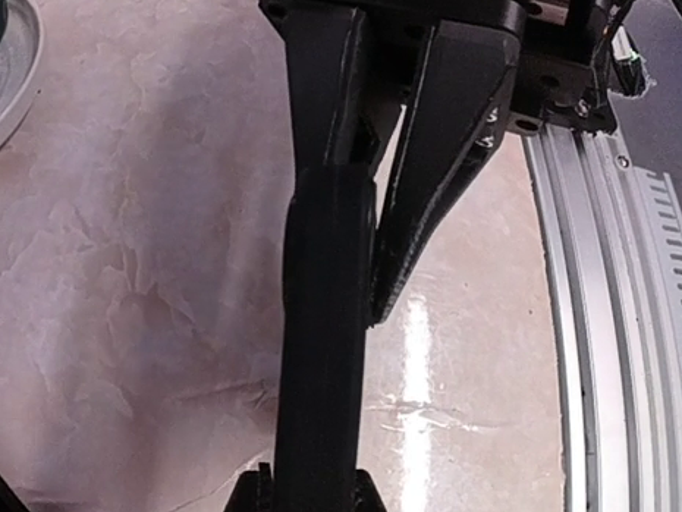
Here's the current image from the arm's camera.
Query: How far away from the viewer does the spot at <572, 204> sit? Reply in plain English.
Result: Roughly 29.8cm.
Query: Give me the range from the camera to the spot at <24, 379>. Reply in plain English.
Result: Depth: 19.1cm.
Query: how far between the spot at <572, 204> and the spot at <65, 443>
Reply in plain English.
Result: Somewhere around 30.1cm.
Query: What's the distance to the spot at <342, 211> from the camera position? Reply in plain English.
Result: 7.9cm or so.
Query: Which is farther away in this picture, the spot at <279, 8> or the spot at <500, 301>? Reply in plain English.
Result: The spot at <500, 301> lies farther out.
Query: Is the spot at <65, 443> less than 10cm away from where the picture was taken?
Result: No.
Query: How far are the spot at <279, 8> and the spot at <24, 379> from each other? Reply in plain English.
Result: I'd say 18.2cm.
Query: please estimate depth for the spot at <671, 367>
Reply in plain English.
Result: 26.0cm.
